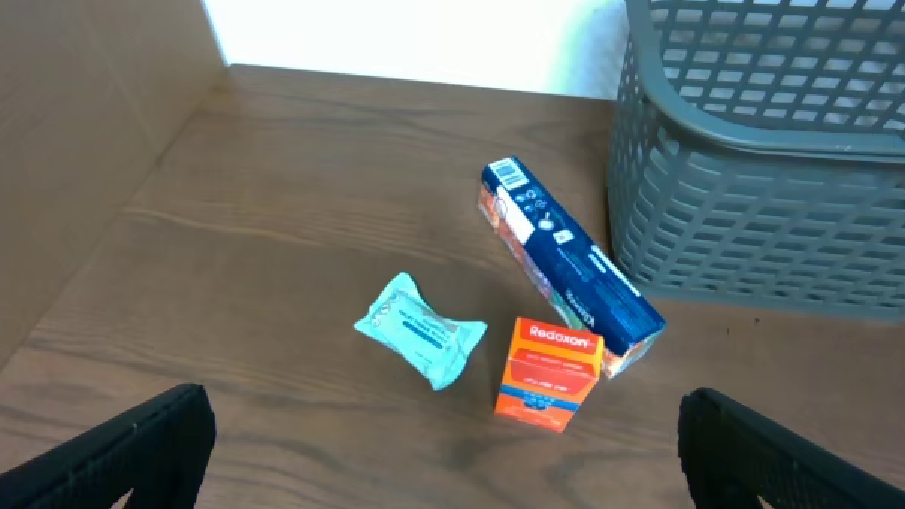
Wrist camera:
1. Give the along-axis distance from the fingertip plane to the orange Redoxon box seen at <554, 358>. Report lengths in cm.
That'd be 21.7 cm.
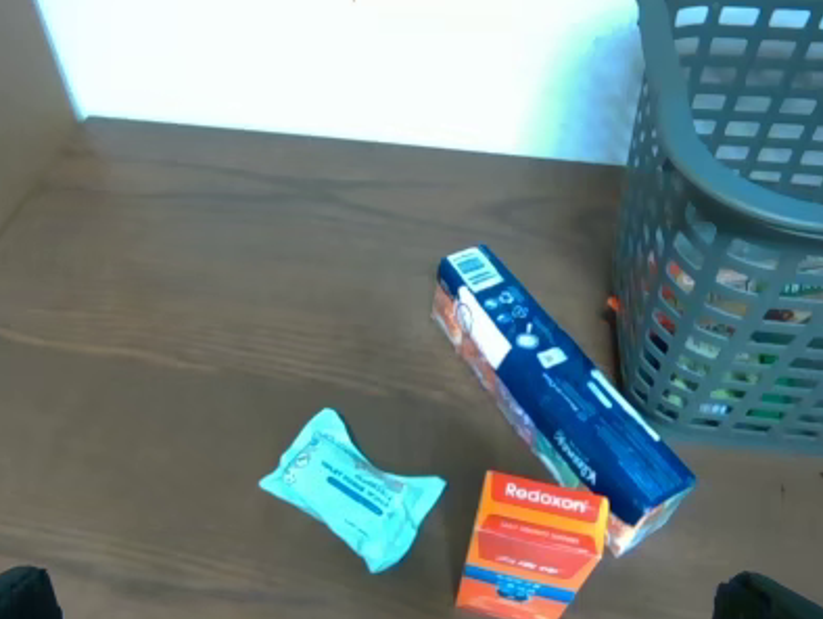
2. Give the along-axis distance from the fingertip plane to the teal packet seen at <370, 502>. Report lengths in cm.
That'd be 32.4 cm.
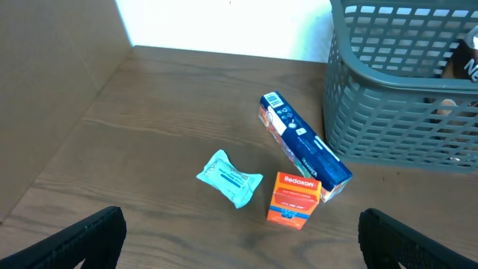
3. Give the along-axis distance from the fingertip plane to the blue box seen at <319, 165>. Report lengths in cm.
That'd be 32.5 cm.
